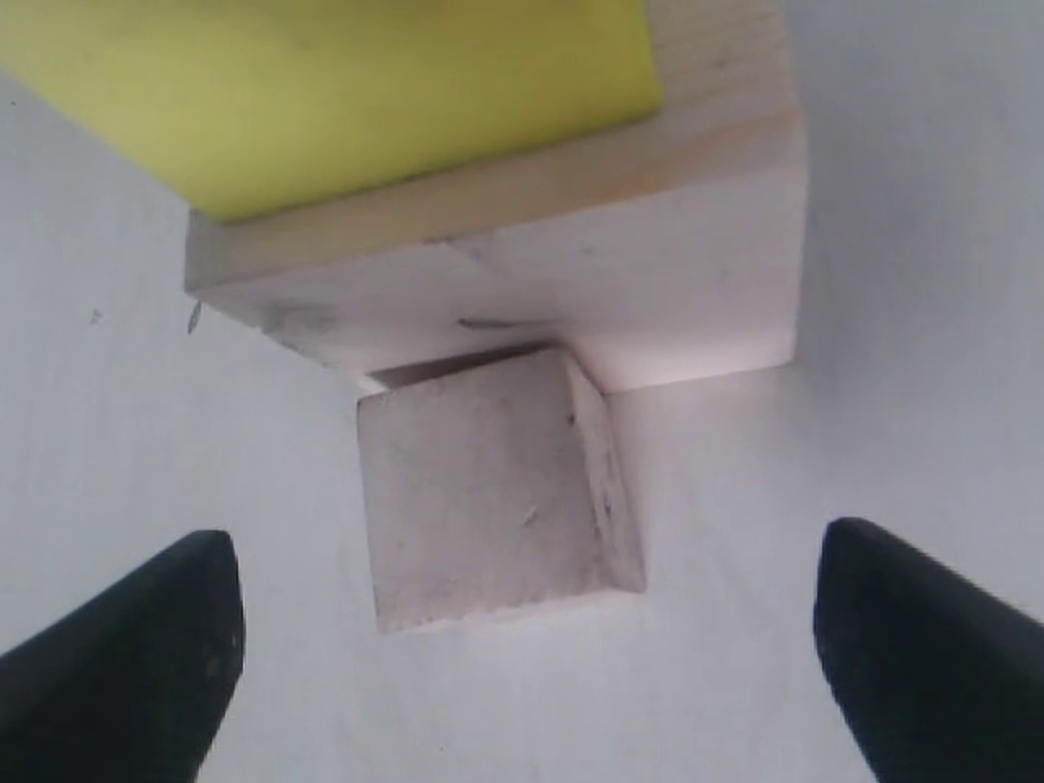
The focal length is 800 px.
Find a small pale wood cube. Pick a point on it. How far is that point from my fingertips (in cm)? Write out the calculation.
Where the fingertips would meet: pixel (529, 584), depth ≈ 12.0 cm
Small pale wood cube: pixel (498, 513), depth ≈ 13.0 cm
Ahead = object depth - fingertip depth = 13.0 - 12.0 = 1.0 cm
Right of the fingertips ≈ -0.5 cm
Down from the fingertips ≈ -0.9 cm
Distance = sqrt(ahead^2 + right^2 + down^2) = sqrt(1.0^2 + (-0.5)^2 + (-0.9)^2) = 1.4 cm
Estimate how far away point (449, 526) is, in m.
0.132
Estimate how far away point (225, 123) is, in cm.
8.8
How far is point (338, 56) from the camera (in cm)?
8.0
